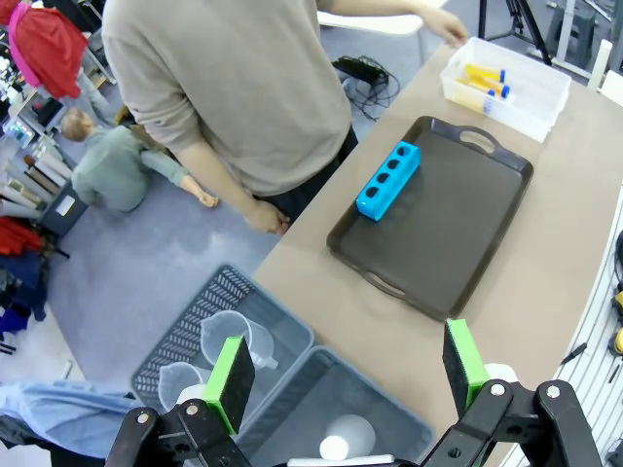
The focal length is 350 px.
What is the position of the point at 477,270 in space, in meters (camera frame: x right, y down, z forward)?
(0.296, 0.057, 0.595)

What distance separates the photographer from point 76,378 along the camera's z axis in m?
1.81

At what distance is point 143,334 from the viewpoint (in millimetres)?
1808

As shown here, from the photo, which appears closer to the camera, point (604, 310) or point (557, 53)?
point (604, 310)

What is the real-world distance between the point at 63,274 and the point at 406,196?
263.3 cm

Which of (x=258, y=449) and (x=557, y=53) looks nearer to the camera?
(x=258, y=449)

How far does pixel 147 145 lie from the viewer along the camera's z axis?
6.837ft

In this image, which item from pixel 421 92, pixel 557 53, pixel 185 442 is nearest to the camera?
pixel 185 442

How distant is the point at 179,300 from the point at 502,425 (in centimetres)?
195.6

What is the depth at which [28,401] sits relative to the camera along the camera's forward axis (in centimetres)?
92.6

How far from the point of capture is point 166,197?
2.23 m

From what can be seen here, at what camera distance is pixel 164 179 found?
7.606 feet

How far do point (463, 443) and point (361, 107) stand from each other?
85.05 inches

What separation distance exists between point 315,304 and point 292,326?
0.06 metres

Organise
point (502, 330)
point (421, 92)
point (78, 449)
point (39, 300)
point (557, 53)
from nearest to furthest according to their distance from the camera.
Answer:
point (502, 330), point (421, 92), point (78, 449), point (557, 53), point (39, 300)

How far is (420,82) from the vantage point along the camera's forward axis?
0.83 metres

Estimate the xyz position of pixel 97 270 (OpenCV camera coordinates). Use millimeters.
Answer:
(-1500, 219, 2129)

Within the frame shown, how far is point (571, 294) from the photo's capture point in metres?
0.53

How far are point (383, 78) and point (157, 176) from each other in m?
1.71

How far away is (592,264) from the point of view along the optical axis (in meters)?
0.54

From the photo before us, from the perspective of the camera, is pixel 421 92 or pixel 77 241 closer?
pixel 421 92

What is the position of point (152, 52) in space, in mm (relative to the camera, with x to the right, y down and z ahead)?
(-263, -305, 477)

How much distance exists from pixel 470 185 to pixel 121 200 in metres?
2.19
